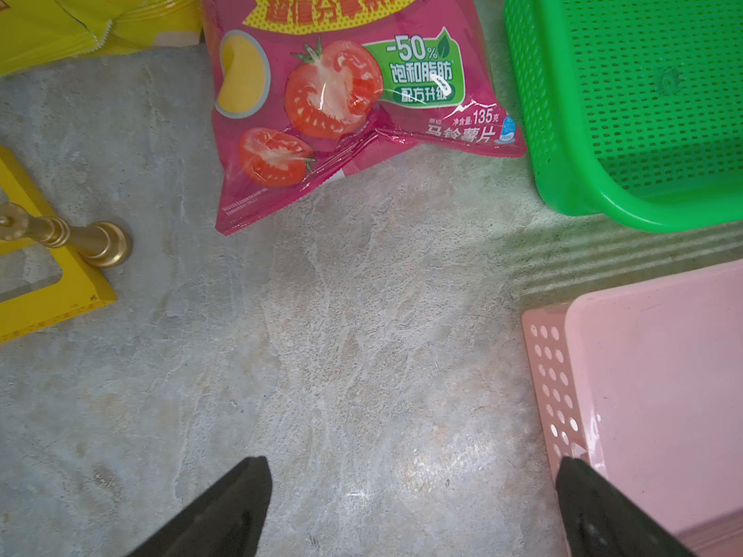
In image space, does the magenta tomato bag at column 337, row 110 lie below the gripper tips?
no

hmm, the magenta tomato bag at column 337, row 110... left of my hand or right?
left

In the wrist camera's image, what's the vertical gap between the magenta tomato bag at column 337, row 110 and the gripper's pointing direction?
up 9.3 centimeters

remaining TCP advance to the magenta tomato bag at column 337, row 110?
13.1 centimeters

